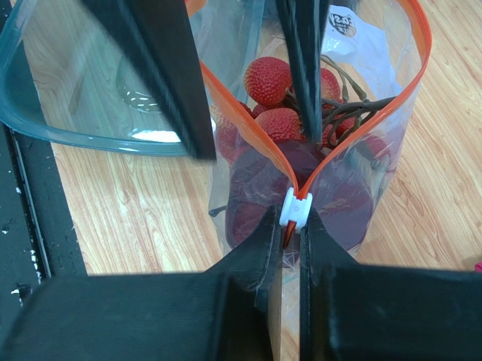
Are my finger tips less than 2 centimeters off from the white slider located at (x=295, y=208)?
No
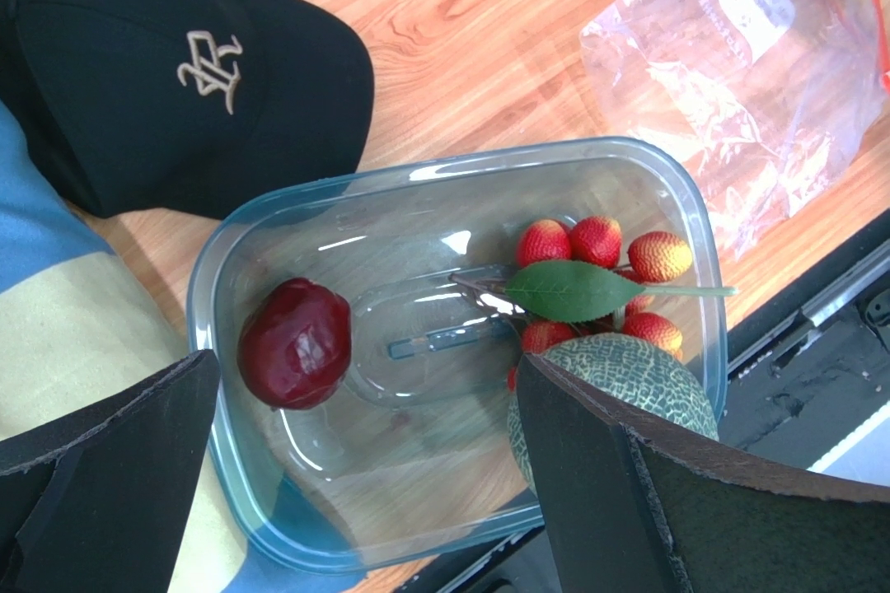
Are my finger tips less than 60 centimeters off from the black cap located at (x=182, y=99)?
Yes
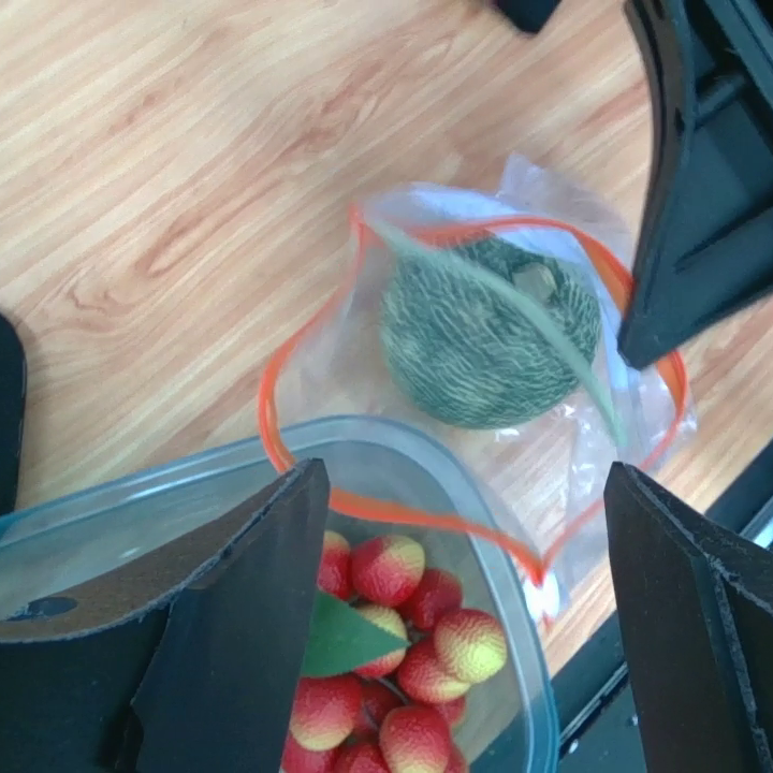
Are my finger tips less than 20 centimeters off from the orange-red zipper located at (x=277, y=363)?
No
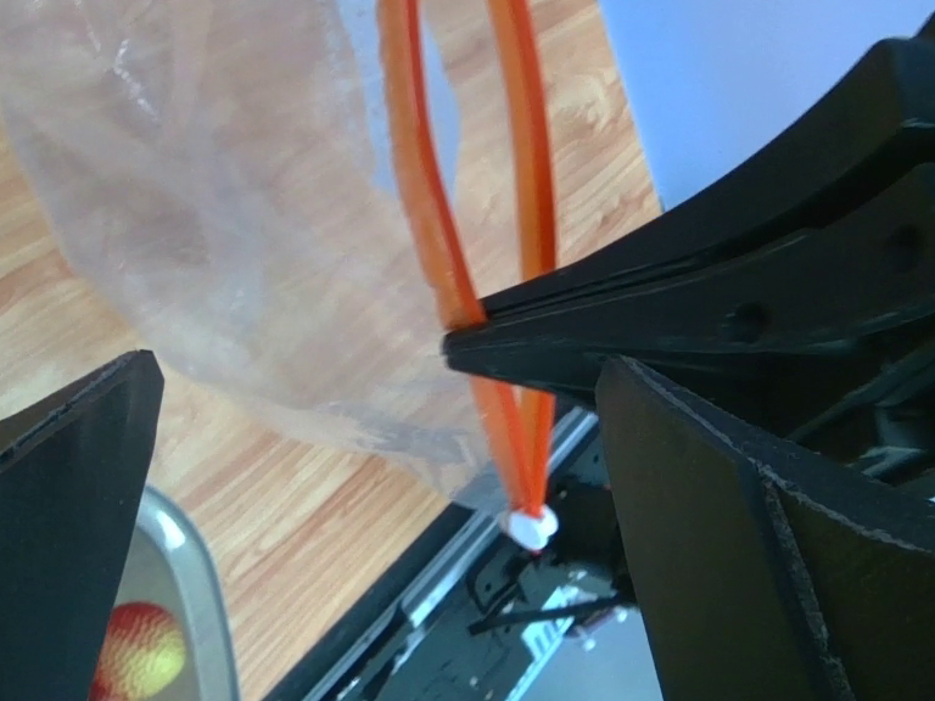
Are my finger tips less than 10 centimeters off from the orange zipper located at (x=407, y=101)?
Yes
